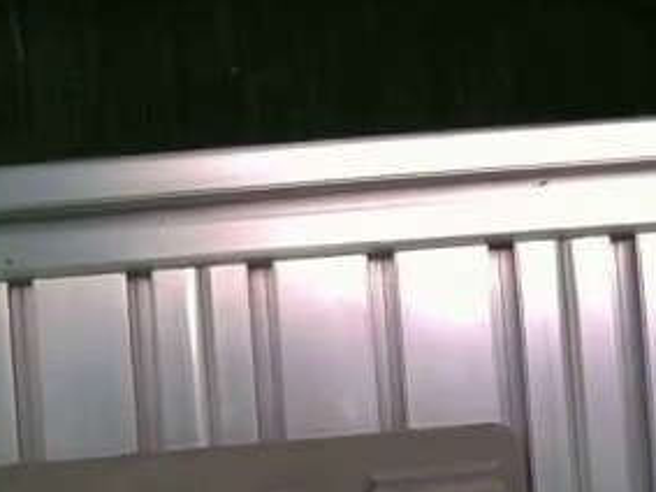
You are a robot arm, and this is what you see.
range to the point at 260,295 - 305 mm
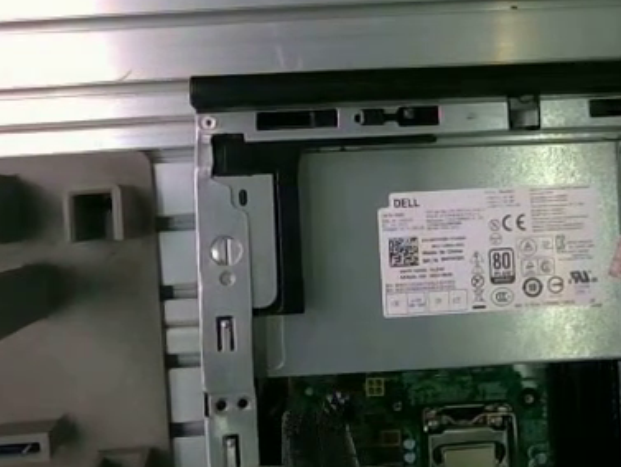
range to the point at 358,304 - 226 mm
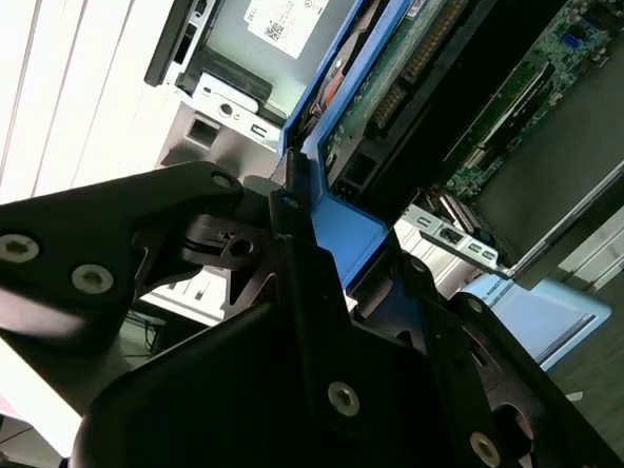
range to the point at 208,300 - 598 mm
